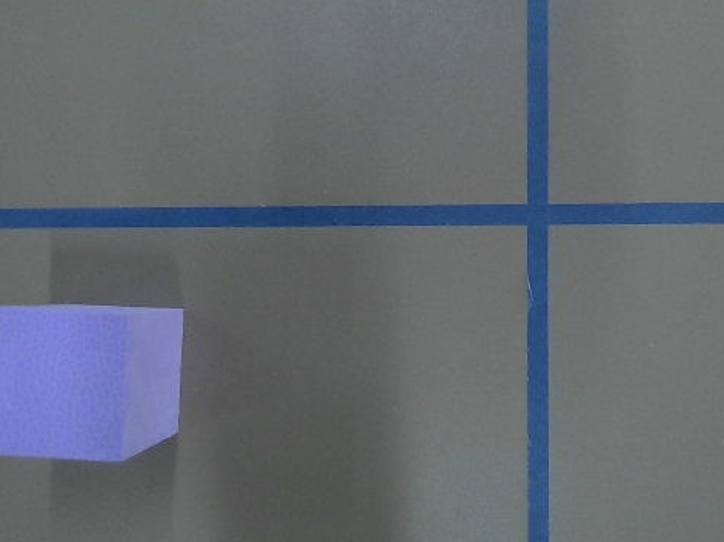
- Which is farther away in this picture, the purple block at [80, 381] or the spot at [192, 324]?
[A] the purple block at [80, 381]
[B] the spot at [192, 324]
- [B]
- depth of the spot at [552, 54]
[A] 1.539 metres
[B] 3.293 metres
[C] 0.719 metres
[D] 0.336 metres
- [D]
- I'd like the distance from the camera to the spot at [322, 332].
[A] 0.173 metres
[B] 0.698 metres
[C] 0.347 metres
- [C]
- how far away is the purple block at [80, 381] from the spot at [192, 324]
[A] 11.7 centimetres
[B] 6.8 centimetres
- [B]
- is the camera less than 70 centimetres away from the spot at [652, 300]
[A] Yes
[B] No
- [A]
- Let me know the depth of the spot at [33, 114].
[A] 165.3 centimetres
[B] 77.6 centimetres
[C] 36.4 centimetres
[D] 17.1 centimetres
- [C]
